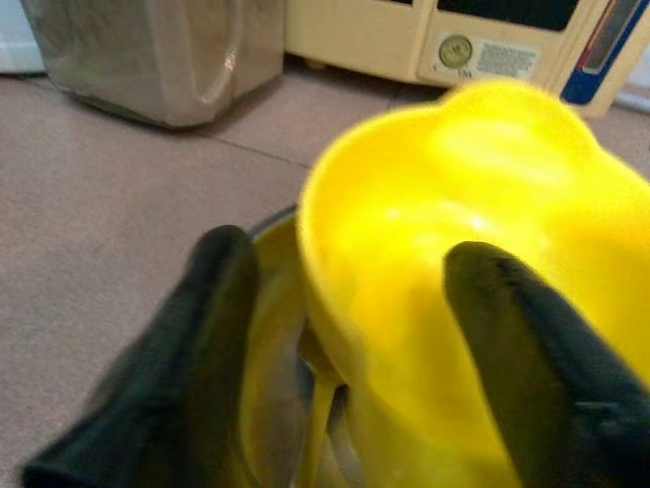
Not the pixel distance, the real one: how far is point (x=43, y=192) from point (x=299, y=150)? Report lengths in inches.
About 5.1 inches
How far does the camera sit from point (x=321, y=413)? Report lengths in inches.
About 4.8 inches
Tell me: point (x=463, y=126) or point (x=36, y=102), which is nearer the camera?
Point (x=463, y=126)
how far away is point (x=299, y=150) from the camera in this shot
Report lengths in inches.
About 9.2 inches
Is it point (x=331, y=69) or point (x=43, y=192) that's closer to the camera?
Point (x=43, y=192)
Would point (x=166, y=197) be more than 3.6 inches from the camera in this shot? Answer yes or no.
Yes
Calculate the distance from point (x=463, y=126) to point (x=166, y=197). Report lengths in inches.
About 5.4 inches
